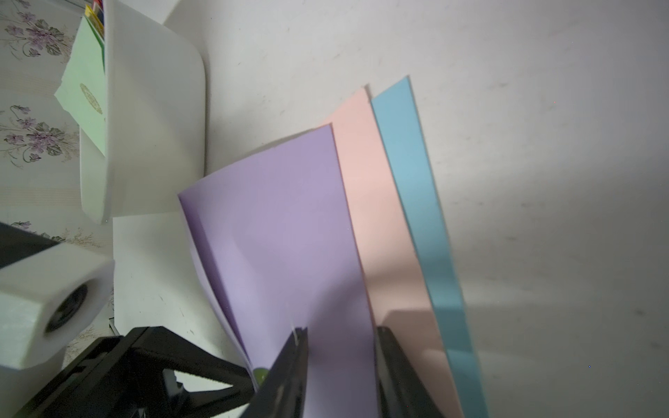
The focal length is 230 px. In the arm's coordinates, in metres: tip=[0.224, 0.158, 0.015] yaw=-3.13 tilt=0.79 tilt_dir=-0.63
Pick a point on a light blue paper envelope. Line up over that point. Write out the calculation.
Light blue paper envelope: pixel (408, 181)
Where the gripper would land: (352, 330)
Offset right in the image ≈ 0.024 m
Offset up in the image ≈ 0.060 m
Image right, in the arm's axes = (cos(yaw), sin(yaw)) = (cos(-3.13), sin(-3.13)) = (-1.000, -0.012)
Image up, in the arm's axes = (-sin(yaw), cos(yaw)) = (0.012, -1.000)
Move = offset right · image right + offset up · image up = 0.024 · (-1.000, -0.012) + 0.060 · (0.012, -1.000) = (-0.023, -0.060) m
New position = tip + move = (0.224, 0.158) + (-0.023, -0.060) = (0.201, 0.098) m
Distance to move = √((-0.023)² + (-0.060)²) = 0.064 m
Lined up to begin with (within 0.02 m)? 0.064 ≥ 0.02, so no
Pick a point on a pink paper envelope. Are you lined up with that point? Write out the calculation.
Pink paper envelope: pixel (361, 181)
Where the gripper would land: (352, 330)
Offset right in the image ≈ 0.004 m
Offset up in the image ≈ 0.061 m
Image right, in the arm's axes = (cos(yaw), sin(yaw)) = (cos(-3.13), sin(-3.13)) = (-1.000, -0.012)
Image up, in the arm's axes = (-sin(yaw), cos(yaw)) = (0.012, -1.000)
Move = offset right · image right + offset up · image up = 0.004 · (-1.000, -0.012) + 0.061 · (0.012, -1.000) = (-0.003, -0.061) m
New position = tip + move = (0.224, 0.158) + (-0.003, -0.061) = (0.221, 0.097) m
Distance to move = √((-0.003)² + (-0.061)²) = 0.061 m
Lined up (within 0.02 m)? 0.061 ≥ 0.02, so no
